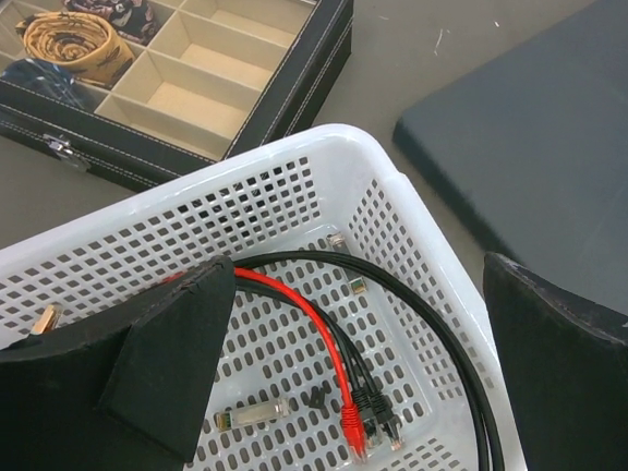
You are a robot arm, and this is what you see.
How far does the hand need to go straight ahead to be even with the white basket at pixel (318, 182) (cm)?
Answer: About 14.7 cm.
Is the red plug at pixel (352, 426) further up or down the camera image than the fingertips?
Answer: In the camera image, the red plug at pixel (352, 426) appears further down.
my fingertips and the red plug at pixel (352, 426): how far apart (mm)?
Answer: Something like 209 mm.
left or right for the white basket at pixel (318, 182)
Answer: Hmm, left.
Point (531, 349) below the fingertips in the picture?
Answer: Yes.
